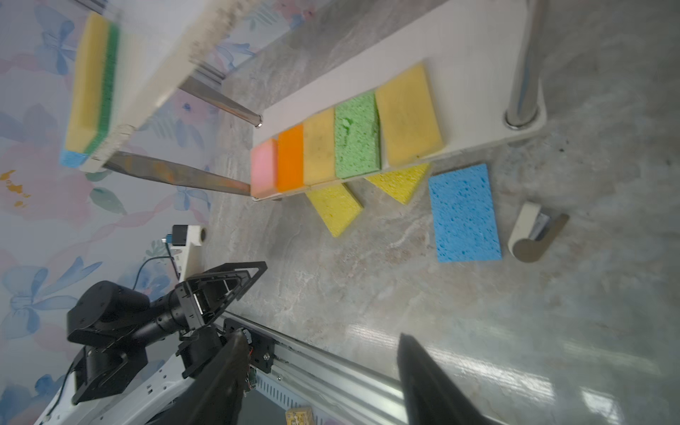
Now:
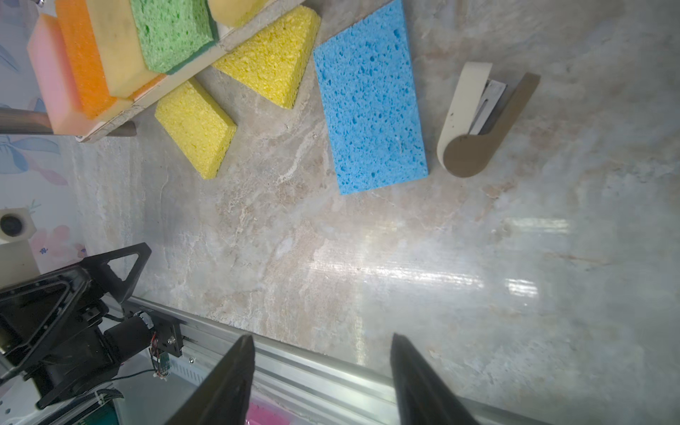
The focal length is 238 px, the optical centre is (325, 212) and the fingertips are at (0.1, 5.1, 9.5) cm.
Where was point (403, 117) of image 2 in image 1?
[485, 223]
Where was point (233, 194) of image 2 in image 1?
[351, 249]
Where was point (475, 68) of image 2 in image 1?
[531, 205]
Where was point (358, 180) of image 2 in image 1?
[452, 254]
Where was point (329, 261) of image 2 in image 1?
[422, 307]
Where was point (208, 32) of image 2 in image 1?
[378, 166]
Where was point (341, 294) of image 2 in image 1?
[429, 334]
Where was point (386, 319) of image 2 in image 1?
[466, 358]
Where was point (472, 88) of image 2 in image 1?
[530, 215]
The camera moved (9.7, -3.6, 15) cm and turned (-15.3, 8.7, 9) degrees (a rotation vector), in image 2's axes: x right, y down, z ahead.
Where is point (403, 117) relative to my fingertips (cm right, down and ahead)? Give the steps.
In image 1: (485, 223)
Lens distortion: small
Corrected for the turn = (485, 223) rotated by (15.3, -8.7, -9) degrees = (437, 139)
Disparity in x = 437 - 403 = 34 px
Pixels from centre = 437 - 325 = 112 px
Depth = (focal length · move right - pixels from centre · move ahead) / disparity = (238 · 9.7 - 112 · 15) / 34 = (2308.6 - 1680) / 34 = 628.6 / 34 = 18.5 cm
Right of the camera ≈ 6.1 cm
Down from the camera ≈ -6.9 cm
Offset = (right, down, depth) - fingertips = (6.1, -6.9, 18.5) - (0.1, 5.1, 9.5) = (6.0, -12.0, 9.0) cm
Between the fingers? no
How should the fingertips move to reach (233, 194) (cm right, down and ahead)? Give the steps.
In image 1: (351, 249)
Lens distortion: small
Corrected for the turn = (351, 249) rotated by (15.3, -8.7, -9) degrees = (315, 184)
Disparity in x = 315 - 233 = 82 px
Pixels from centre = 315 - 325 = -10 px
Depth = (focal length · move right - pixels from centre · move ahead) / disparity = (238 · 9.7 - (-10) · 15) / 82 = (2308.6 - (-150)) / 82 = 2458.6 / 82 = 30.0 cm
Right of the camera = (x - centre x) · depth / focal length = (233 - 325) · 30.0 / 238 = -11.6 cm
Down from the camera = (y - centre y) · depth / focal length = (194 - 212) · 30.0 / 238 = -2.3 cm
Offset = (right, down, depth) - fingertips = (-11.6, -2.3, 30.0) - (0.1, 5.1, 9.5) = (-11.7, -7.4, 20.5) cm
Between the fingers? no
